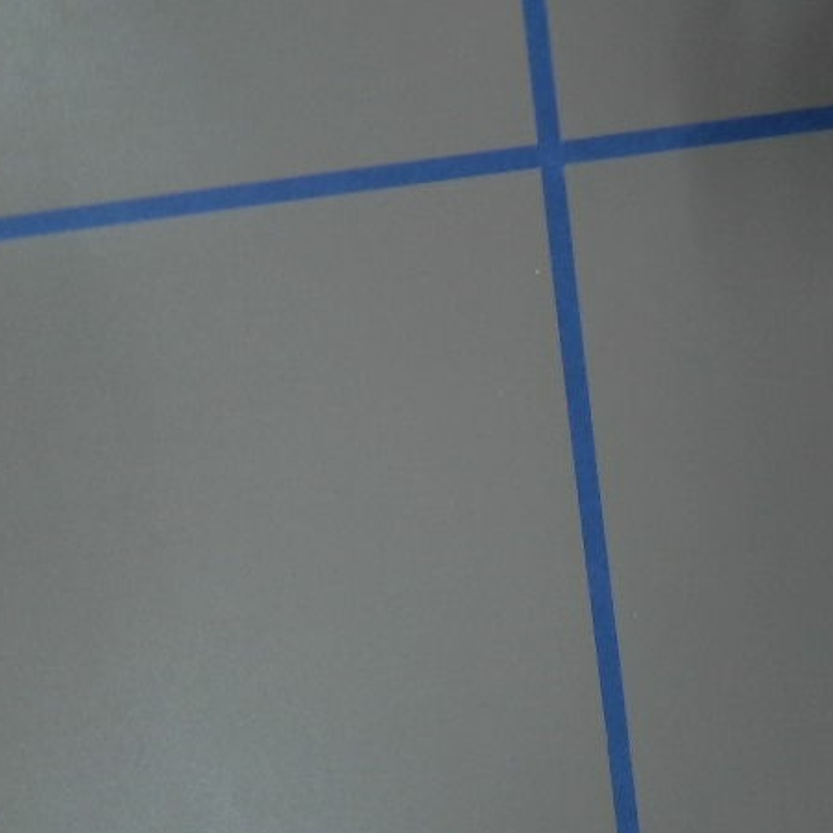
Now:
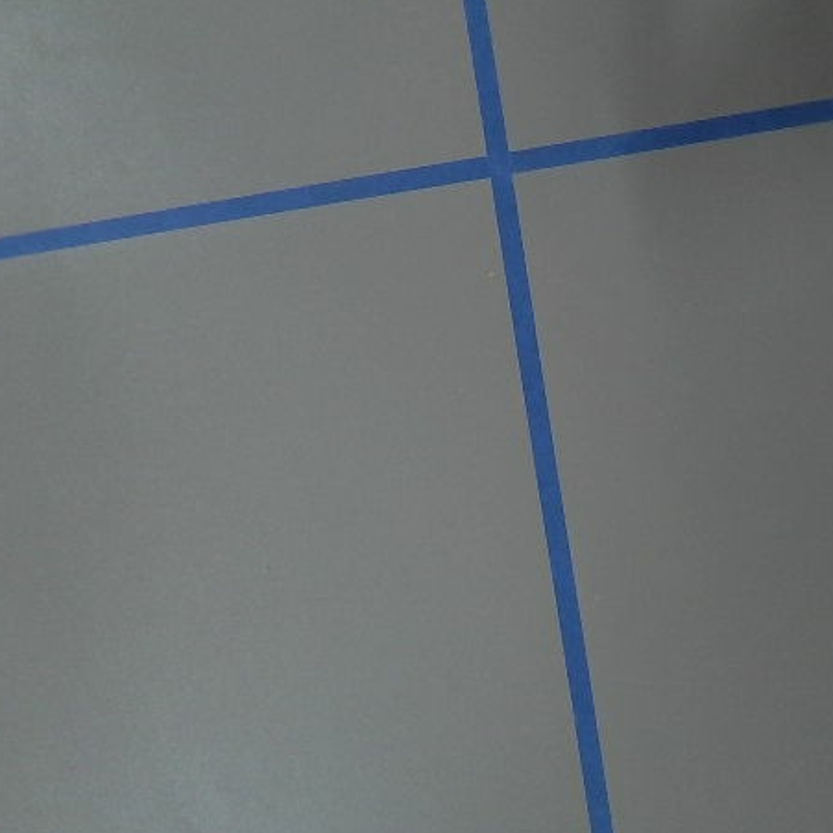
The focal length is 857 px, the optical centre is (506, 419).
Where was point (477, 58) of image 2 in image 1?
[530, 39]
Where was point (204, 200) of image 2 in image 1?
[234, 181]
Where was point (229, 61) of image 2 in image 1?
[265, 33]
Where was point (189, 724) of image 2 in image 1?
[204, 731]
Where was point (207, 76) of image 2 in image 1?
[241, 49]
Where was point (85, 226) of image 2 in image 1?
[107, 204]
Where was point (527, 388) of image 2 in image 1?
[570, 393]
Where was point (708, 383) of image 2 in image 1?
[762, 394]
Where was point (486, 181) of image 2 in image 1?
[536, 171]
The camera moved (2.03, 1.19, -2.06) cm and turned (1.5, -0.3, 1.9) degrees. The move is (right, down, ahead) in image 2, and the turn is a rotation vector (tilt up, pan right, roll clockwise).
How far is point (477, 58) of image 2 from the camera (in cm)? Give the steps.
Same point in image 1: (530, 39)
Lens distortion: small
Corrected for the turn = (530, 39) rotated by (-1.5, 0.3, -1.9) degrees = (522, 65)
Disparity in x = 522 − 477 = 45 px
Pixels from centre = 522 − 506 = 16 px
Depth = (focal length × move right − pixels from centre × move ahead) ÷ disparity = (857 × 2.03 − 16 × (-2.06)) ÷ 45 = (1739.71 − (-32.96)) ÷ 45 = 1772.67 ÷ 45 = 39.4 cm
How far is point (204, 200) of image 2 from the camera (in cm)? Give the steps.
Same point in image 1: (234, 181)
Lens distortion: small
Corrected for the turn = (234, 181) rotated by (-1.5, 0.3, -1.9) degrees = (233, 214)
Disparity in x = 233 − 204 = 29 px
Pixels from centre = 233 − 506 = -273 px
Depth = (focal length × move right − pixels from centre × move ahead) ÷ disparity = (857 × 2.03 − (-273) × (-2.06)) ÷ 29 = (1739.71 − 562.38) ÷ 29 = 1177.33 ÷ 29 = 40.6 cm
